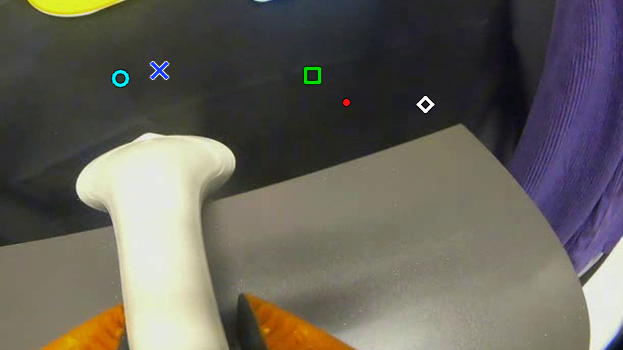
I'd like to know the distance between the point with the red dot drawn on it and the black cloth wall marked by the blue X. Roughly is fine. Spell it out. thirty-eight centimetres
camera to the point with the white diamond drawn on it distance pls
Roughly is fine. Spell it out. eighty centimetres
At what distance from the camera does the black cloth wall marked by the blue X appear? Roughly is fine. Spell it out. forty-nine centimetres
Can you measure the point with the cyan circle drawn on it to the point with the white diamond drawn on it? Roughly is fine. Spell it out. sixty-nine centimetres
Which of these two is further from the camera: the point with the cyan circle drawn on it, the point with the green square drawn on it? the point with the green square drawn on it
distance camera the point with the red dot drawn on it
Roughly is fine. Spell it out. seventy centimetres
